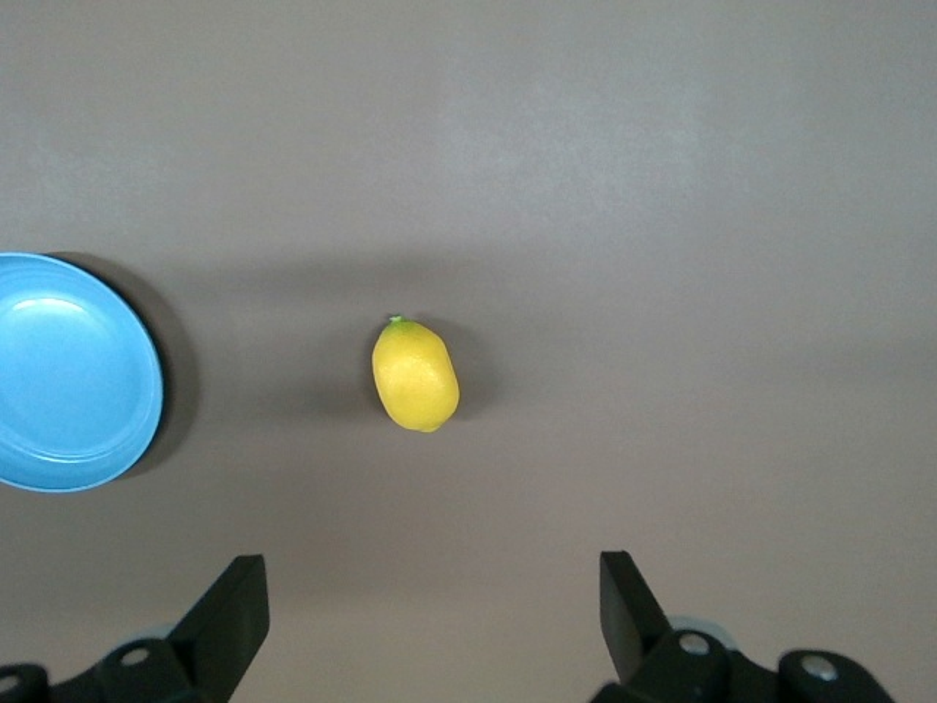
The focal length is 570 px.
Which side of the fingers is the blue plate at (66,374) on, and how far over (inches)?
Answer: left 12.6 inches
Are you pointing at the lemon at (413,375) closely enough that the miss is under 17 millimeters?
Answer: no
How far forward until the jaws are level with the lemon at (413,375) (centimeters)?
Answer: 25.5 centimeters
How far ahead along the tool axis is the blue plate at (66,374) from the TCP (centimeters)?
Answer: 30.4 centimeters
